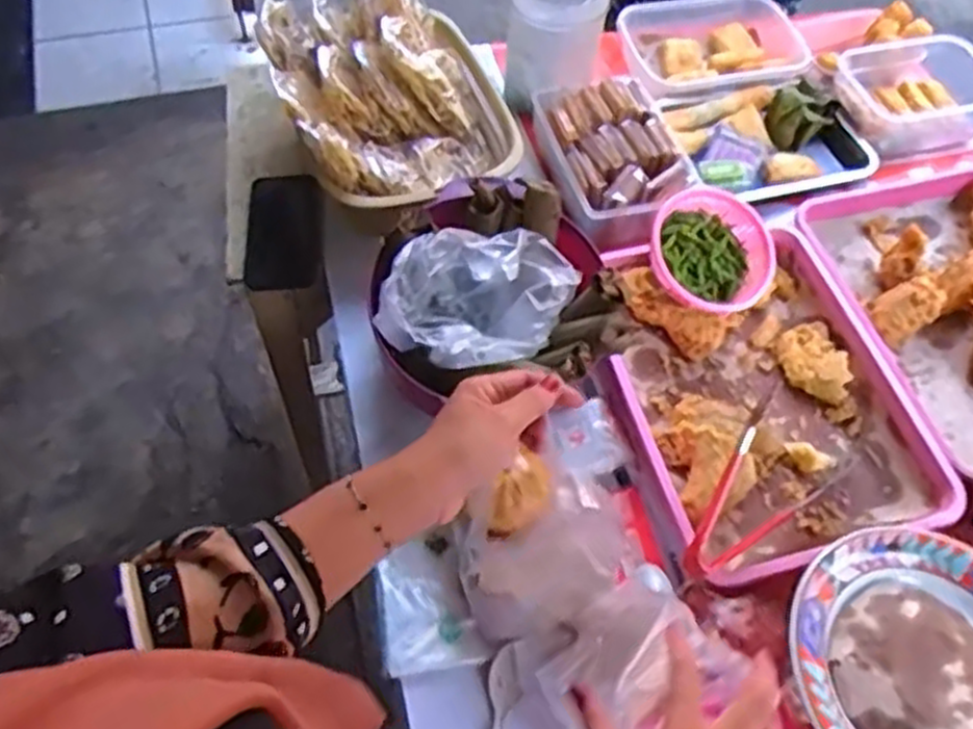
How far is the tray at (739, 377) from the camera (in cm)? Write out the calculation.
Edge pixels: (773, 231), (961, 516)
Real span: about 34.8 cm
Span in the image = sqrt((961 - 773)^2 + (516 - 231)^2) = 341 px
Focal length: about 810 px
Distance = focal length * real span / span in the image = 810 * 34.8 / 341 = 82.7 cm
